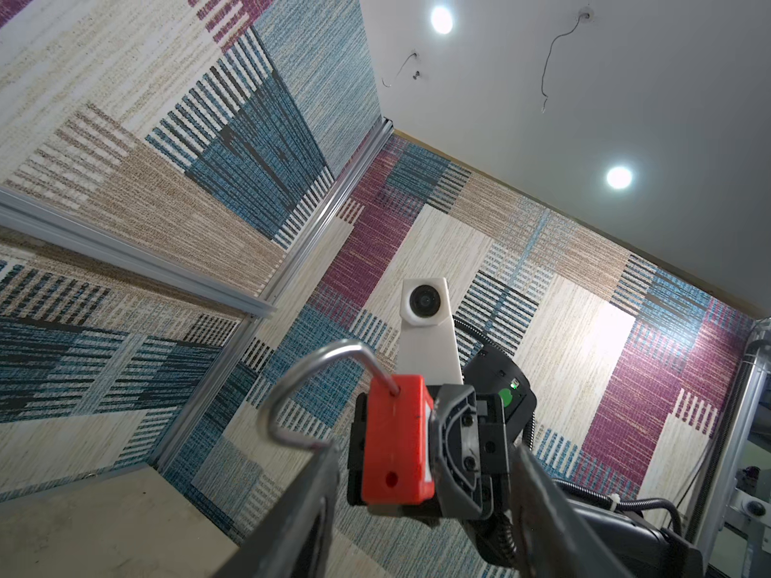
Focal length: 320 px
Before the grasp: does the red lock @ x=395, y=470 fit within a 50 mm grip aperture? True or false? True.
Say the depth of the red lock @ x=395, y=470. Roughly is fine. 110 mm.
